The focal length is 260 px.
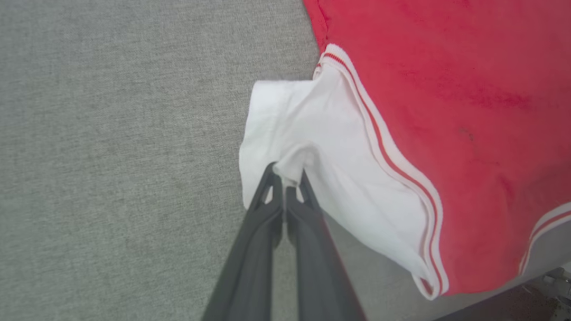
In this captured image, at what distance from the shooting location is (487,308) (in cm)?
37.7

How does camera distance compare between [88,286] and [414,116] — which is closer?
[88,286]

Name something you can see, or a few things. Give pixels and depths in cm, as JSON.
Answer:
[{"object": "sleeve", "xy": [321, 143], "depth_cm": 15.0}]

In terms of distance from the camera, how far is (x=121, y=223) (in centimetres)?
14.7

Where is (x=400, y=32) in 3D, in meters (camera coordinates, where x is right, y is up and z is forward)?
(0.083, 0.094, 0.181)

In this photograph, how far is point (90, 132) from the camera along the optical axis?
151mm

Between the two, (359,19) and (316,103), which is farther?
(359,19)

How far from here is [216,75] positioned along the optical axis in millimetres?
163

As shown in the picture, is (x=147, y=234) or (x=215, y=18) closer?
(x=147, y=234)

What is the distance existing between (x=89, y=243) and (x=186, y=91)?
0.10 meters

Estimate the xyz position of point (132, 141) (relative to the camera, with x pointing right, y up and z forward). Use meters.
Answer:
(-0.090, 0.011, 0.153)

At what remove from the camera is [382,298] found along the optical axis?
162mm

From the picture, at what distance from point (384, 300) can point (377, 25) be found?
18.8 cm

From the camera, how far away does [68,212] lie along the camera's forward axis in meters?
0.14

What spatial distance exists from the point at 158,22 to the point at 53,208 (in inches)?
5.09

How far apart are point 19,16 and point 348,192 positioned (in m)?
0.24

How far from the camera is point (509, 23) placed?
19.6 cm

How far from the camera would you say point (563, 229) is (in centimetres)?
18.6
